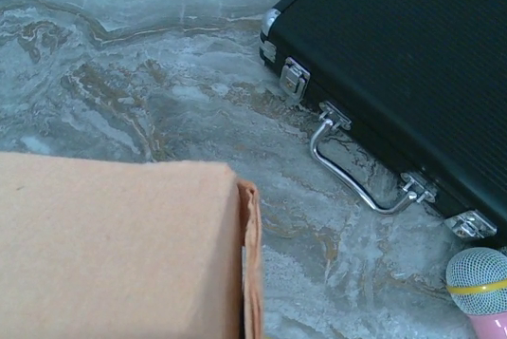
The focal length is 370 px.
the silver latch at (470, 226) width: 3.3 cm
depth order the black case vs the salmon-orange thin cardboard paper box - farther: the black case
measured distance the metal handle at (411, 196) to the silver latch at (470, 226): 5.1 cm
